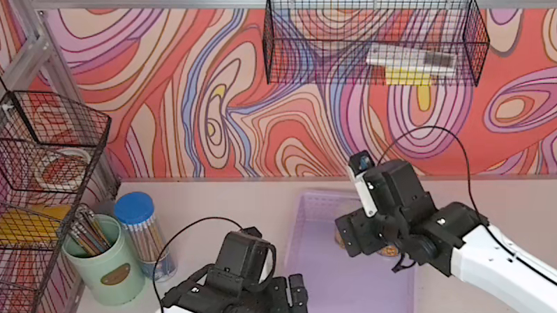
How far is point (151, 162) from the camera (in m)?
1.224
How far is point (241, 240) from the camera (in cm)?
65.6
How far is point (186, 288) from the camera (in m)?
0.610
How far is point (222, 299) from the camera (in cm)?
60.2
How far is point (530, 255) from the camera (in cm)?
56.6
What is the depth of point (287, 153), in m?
1.206
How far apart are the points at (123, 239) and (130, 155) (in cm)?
34.4
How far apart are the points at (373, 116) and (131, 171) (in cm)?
60.0
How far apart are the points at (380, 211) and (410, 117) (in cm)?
52.5
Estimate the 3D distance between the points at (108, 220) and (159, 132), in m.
0.288
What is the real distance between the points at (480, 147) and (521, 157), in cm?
11.5
